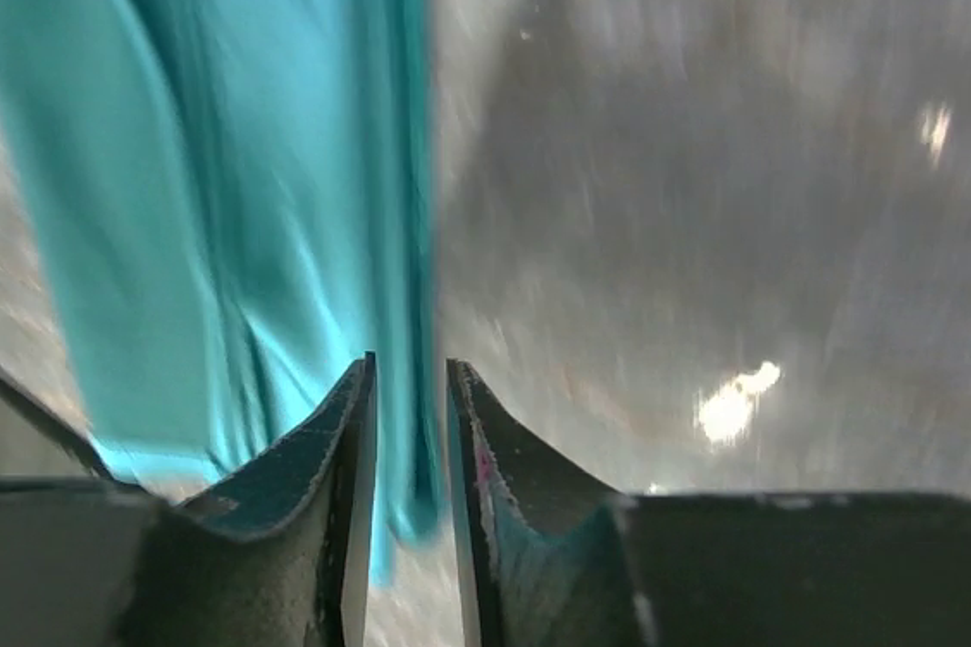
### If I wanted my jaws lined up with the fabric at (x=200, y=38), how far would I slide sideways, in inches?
left by 2.3 inches

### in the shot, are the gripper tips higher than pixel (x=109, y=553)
yes

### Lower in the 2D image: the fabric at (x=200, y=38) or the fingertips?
the fingertips

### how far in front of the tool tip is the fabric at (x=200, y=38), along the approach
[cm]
9.0 centimeters

